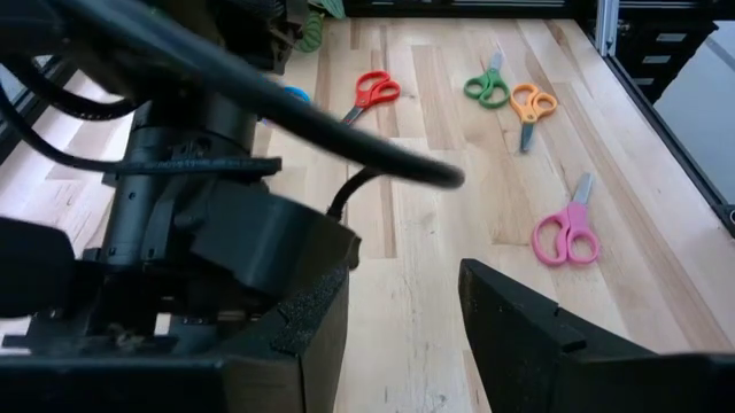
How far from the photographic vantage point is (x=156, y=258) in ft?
0.453

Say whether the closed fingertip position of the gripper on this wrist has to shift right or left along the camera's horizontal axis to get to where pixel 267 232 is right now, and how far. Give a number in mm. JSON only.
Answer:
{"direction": "left", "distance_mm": 46}

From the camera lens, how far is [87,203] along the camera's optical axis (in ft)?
1.164

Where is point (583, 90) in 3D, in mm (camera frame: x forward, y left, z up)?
(482, -278, 157)

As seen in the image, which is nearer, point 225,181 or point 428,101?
point 225,181

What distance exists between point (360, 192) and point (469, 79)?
0.234 meters

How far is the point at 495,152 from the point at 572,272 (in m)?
0.152

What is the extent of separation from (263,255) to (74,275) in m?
0.067

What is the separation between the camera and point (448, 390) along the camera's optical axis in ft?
0.851

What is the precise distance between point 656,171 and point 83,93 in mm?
677

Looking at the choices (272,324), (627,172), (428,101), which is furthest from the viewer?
(428,101)

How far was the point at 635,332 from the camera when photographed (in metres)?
0.288

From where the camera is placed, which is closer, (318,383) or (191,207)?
(318,383)

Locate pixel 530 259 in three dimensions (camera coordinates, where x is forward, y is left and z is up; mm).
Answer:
(327, -140, -44)

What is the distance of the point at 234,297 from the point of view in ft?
0.537

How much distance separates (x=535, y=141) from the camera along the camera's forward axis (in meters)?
0.421

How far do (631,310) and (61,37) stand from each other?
1.258ft

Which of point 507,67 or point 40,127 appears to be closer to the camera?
point 40,127

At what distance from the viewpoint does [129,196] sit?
0.150m

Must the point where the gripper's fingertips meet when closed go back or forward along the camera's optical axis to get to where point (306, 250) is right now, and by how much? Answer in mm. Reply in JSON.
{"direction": "forward", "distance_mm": 25}

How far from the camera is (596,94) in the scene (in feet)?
1.565

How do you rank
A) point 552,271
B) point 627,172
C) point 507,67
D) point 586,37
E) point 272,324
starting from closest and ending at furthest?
point 272,324
point 552,271
point 627,172
point 507,67
point 586,37

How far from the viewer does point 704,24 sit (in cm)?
60.3

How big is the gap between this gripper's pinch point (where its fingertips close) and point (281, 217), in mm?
49

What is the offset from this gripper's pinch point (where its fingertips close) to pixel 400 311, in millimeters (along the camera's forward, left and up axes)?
(185, -13, -61)

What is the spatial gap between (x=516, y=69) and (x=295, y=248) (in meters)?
0.484

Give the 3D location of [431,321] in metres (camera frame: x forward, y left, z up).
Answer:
(0.290, -0.047, -0.087)
